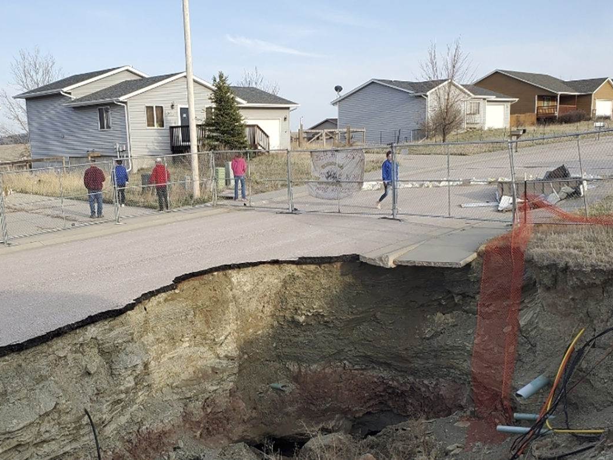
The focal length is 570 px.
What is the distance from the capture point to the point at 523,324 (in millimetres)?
8448

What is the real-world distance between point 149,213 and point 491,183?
30.2 feet

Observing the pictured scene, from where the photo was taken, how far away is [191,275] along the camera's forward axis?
30.1ft

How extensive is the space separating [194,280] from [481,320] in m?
4.54

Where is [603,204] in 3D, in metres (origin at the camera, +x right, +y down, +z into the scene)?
(6.05, -0.51, 12.09)

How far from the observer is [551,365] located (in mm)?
7883

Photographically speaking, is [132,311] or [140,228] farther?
[140,228]

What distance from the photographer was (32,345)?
6.70 meters

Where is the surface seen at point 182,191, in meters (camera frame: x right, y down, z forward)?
(-4.11, -1.28, 18.68)

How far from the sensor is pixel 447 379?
920 cm

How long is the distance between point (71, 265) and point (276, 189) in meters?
11.7

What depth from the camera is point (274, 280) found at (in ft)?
32.4

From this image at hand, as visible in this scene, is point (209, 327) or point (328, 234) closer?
point (209, 327)

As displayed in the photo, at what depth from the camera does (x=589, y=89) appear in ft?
198

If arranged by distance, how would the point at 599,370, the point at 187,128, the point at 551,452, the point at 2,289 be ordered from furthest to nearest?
the point at 187,128
the point at 2,289
the point at 599,370
the point at 551,452

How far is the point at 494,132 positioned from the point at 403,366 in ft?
125

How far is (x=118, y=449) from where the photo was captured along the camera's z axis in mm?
7169

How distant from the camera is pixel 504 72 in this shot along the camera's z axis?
2272 inches

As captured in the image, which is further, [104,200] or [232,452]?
[104,200]

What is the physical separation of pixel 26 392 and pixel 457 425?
5.76 metres

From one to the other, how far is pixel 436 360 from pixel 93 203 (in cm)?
1042

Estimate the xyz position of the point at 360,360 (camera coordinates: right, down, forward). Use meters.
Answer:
(0.92, 2.24, 9.88)

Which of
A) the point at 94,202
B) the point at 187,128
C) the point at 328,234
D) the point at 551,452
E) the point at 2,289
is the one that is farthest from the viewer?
the point at 187,128
